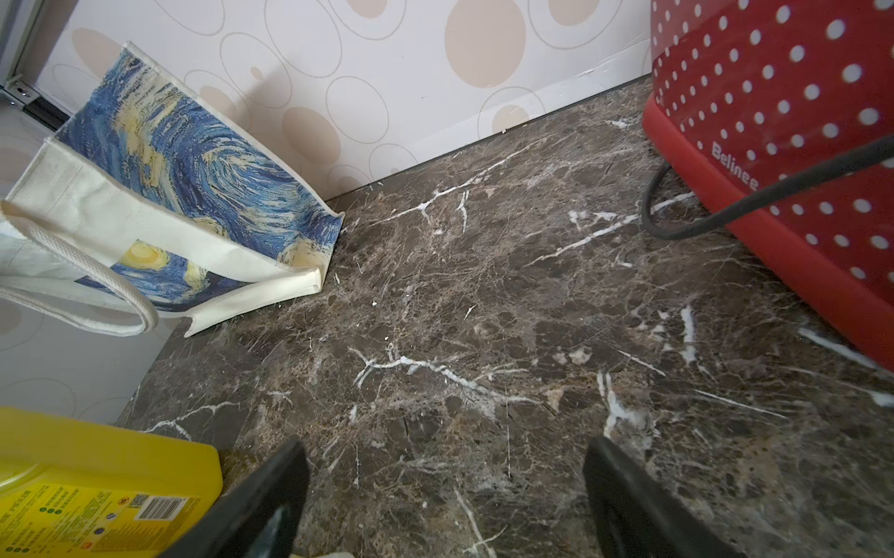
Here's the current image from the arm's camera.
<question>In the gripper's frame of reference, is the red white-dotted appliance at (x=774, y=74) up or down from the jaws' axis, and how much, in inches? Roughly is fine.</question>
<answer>It's 4 inches up.</answer>
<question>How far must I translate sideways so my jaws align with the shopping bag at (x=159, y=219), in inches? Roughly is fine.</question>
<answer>Something like 12 inches left.</answer>
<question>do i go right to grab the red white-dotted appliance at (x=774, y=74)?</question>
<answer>Yes</answer>
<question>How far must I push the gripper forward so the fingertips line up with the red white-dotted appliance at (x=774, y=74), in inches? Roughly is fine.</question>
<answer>Still 4 inches.</answer>
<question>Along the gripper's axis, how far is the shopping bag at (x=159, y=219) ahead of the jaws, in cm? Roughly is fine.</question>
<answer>Around 25 centimeters forward.</answer>
